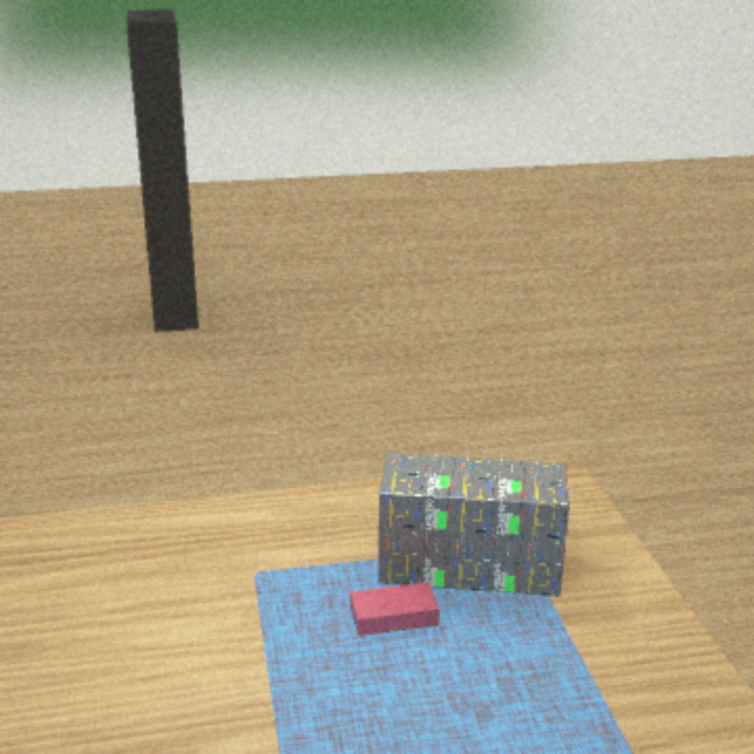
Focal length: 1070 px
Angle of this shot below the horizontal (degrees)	26
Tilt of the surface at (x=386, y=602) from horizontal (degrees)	0
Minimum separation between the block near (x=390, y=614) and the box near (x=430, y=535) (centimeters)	2
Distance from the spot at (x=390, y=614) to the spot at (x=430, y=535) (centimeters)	9
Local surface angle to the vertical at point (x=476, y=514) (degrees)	0
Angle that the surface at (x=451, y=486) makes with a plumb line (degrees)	89
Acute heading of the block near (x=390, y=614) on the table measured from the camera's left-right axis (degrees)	12
